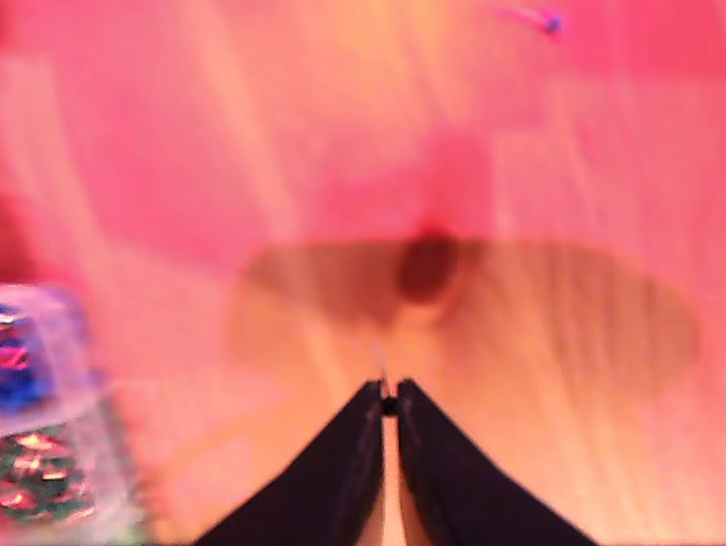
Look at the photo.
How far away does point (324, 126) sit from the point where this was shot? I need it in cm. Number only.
14.3
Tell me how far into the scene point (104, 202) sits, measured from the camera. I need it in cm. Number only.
15.0
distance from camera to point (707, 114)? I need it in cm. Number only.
13.5
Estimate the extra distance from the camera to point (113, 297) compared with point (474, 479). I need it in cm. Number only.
5.8
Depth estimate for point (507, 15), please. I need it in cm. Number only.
13.5
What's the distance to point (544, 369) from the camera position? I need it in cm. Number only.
14.7
